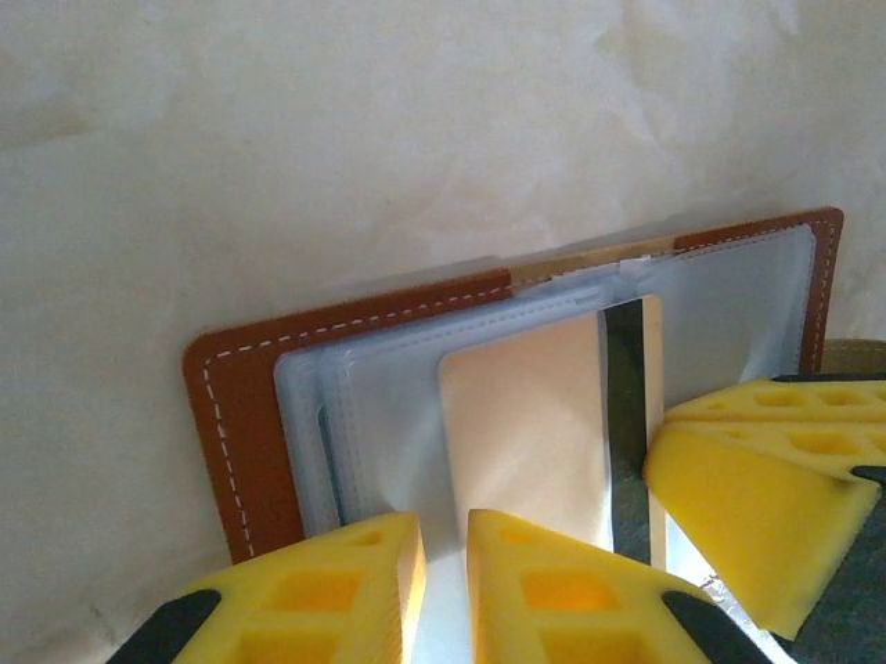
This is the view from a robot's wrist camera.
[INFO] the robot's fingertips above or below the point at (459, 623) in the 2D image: Above
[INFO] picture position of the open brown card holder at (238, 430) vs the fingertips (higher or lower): Higher
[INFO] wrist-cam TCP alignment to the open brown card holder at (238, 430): Left 30 millimetres and up 24 millimetres
